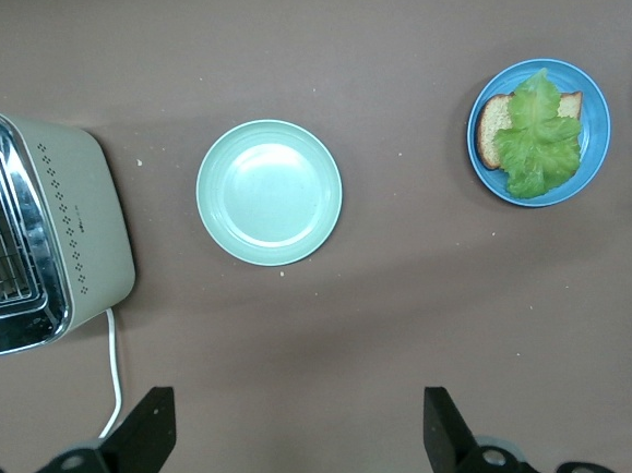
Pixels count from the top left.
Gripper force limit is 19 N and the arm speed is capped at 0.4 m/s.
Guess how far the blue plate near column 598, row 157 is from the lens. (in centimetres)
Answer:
~57.6cm.
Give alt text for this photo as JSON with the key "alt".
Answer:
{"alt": "Top-down view of a toaster, a plate and a piece of food on another plate, with gripper fingers at the bottom edge"}
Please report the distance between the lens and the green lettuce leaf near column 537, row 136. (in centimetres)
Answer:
~55.6cm.
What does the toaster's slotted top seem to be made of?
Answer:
It seems to be made of shiny metal.
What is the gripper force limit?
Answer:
The gripper force limit is 19 N.
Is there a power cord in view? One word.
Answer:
Yes
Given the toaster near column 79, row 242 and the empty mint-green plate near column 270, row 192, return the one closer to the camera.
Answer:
The toaster.
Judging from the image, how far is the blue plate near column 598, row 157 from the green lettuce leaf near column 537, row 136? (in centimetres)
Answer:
~10.3cm.
